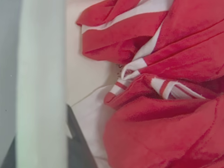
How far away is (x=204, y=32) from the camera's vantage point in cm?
23.6

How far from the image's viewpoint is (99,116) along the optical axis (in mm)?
260

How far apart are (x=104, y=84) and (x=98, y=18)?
0.078 metres

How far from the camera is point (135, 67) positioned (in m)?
0.244

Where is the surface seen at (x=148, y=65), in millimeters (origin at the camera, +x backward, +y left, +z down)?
(-240, -35, -18)

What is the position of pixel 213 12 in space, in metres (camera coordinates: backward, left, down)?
(-0.235, -0.092, -0.066)

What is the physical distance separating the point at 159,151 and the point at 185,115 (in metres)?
0.038

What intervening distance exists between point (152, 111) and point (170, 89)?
29 mm

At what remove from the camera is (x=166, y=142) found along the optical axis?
0.689 feet

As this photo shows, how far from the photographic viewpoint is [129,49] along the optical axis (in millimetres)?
259

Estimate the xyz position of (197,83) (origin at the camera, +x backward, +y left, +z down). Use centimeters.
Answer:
(-25.3, -8.5, 0.0)

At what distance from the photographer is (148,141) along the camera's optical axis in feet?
0.684

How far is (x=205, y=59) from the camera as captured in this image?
0.238 metres

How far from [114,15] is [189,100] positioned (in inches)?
4.66

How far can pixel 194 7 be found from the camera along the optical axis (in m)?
0.228

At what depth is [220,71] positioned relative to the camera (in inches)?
9.60
